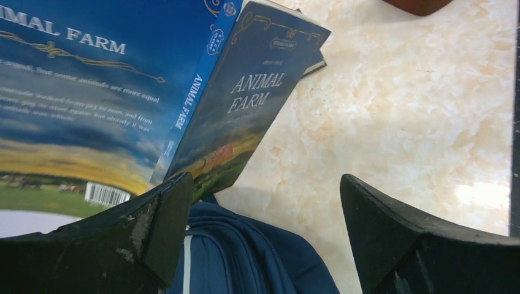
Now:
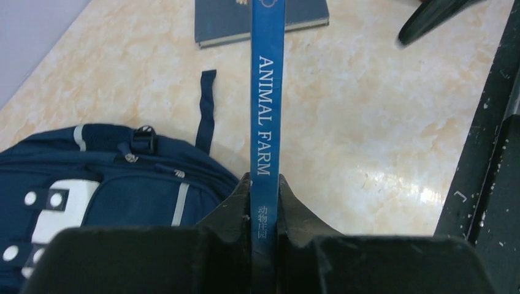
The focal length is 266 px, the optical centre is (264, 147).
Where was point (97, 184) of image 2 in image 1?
hidden
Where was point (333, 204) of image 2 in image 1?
hidden
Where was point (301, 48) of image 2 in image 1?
[305, 93]
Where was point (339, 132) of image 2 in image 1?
[361, 166]
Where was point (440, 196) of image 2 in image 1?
[500, 213]
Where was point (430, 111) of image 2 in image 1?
[456, 119]
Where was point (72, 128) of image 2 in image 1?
hidden
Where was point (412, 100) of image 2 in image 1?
[432, 112]
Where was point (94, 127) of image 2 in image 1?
hidden
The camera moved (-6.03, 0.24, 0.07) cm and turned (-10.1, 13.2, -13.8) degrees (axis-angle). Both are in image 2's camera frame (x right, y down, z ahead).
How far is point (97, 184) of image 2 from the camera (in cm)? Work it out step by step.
Match in image 1: hidden, so can't triangulate
Estimated depth ≈ 30.1 cm
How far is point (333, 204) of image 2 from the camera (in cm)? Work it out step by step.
Match in image 1: hidden, so can't triangulate
Estimated depth ≈ 33.4 cm
